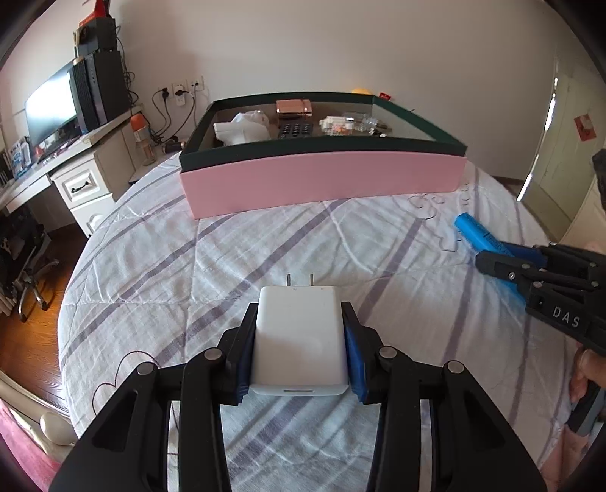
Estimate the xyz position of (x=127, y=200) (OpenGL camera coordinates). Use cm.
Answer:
(-19.5, 5.6, -21.0)

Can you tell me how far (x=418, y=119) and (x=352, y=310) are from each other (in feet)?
0.924

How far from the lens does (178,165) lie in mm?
257

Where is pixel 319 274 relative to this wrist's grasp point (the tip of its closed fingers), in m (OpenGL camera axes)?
(0.014, 0.019, -0.015)

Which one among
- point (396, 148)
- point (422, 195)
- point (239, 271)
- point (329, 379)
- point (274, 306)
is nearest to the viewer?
point (329, 379)

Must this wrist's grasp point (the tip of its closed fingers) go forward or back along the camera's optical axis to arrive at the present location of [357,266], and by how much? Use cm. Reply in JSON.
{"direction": "forward", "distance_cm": 2.0}

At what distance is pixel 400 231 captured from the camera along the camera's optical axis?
17.3 centimetres

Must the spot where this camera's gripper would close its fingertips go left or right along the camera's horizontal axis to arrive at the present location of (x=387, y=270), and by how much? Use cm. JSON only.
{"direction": "right", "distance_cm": 6.0}

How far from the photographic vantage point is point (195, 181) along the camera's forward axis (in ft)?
0.530

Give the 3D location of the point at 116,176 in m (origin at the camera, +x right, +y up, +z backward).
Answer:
(-0.758, 0.302, -0.723)

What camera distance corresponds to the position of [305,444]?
77 millimetres

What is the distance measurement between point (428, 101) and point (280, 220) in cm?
162.6

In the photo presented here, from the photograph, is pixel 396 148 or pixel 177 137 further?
pixel 177 137

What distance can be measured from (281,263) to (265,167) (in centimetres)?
7.4

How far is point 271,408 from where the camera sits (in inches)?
3.52

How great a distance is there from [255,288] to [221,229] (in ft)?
0.207

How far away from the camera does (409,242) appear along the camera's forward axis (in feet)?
0.538

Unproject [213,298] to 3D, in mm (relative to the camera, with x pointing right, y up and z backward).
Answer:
(-51, -30, -132)

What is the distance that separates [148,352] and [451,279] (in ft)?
0.659

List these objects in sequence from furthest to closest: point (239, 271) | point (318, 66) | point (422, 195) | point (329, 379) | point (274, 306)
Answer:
point (318, 66)
point (422, 195)
point (239, 271)
point (274, 306)
point (329, 379)

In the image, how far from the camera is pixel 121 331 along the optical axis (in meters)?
0.109

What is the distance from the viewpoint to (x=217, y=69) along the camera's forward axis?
2.845ft

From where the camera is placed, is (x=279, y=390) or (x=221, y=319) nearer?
(x=279, y=390)

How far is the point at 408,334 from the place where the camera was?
11.5cm

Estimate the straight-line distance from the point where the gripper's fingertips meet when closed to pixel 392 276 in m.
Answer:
0.066

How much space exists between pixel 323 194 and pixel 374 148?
2.34 inches

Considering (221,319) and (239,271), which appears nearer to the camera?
(221,319)
